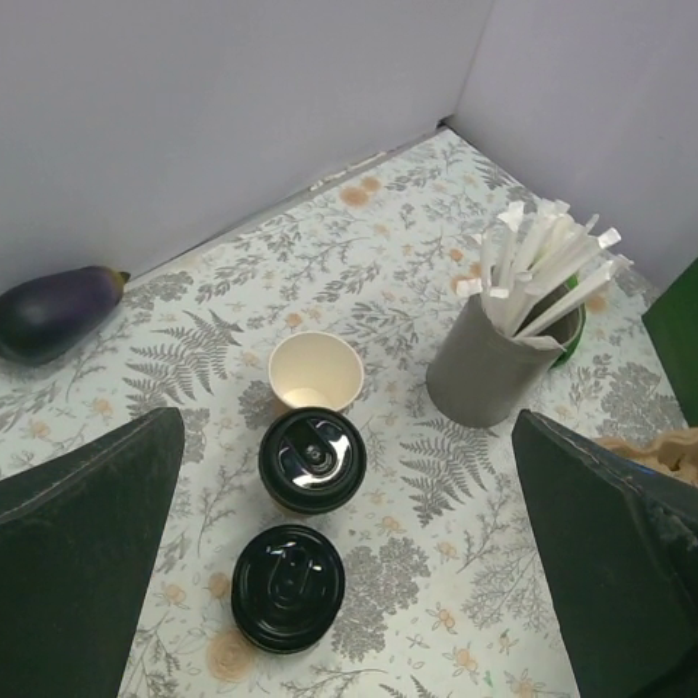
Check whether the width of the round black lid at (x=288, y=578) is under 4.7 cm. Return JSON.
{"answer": false}

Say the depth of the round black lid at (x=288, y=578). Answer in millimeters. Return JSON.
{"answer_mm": 466}

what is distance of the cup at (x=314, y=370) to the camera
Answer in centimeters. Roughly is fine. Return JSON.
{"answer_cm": 56}

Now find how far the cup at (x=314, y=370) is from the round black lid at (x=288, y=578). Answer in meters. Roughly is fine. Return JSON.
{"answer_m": 0.19}

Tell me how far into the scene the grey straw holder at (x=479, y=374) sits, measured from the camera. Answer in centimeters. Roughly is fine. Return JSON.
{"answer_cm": 56}

